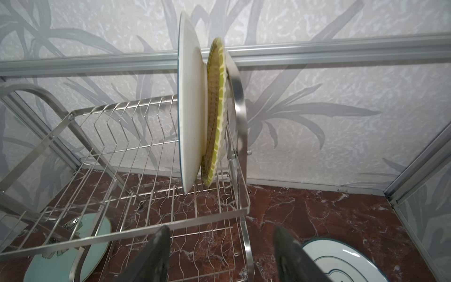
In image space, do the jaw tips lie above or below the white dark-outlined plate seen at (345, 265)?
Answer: above
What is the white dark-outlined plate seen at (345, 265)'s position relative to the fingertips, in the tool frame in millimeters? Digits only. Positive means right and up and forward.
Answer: 291, -311, 140
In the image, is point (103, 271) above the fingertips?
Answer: no
